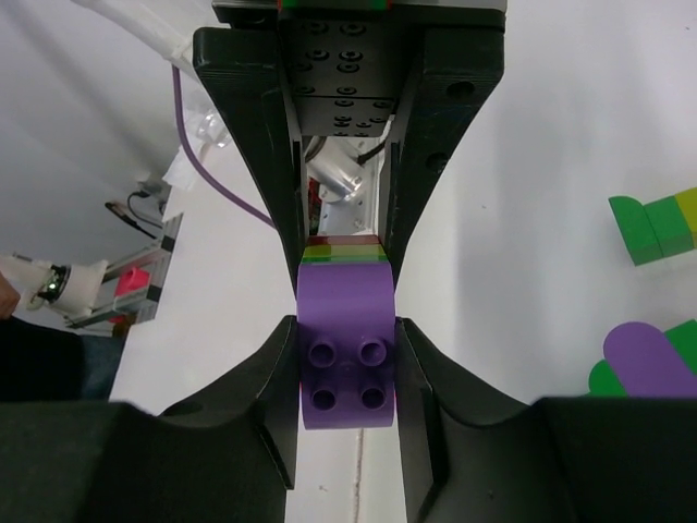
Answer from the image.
Of the spot at column 391, row 241 and the spot at column 7, row 148, the one nearer the lens is the spot at column 391, row 241.
The z-distance from the camera to the spot at column 425, row 16 is eleven centimetres.
In the depth comparison of the spot at column 114, row 227 and the spot at column 378, row 441, the closer one is the spot at column 378, row 441.
By my estimate, the spot at column 589, row 143 is thirty-nine centimetres from the camera.
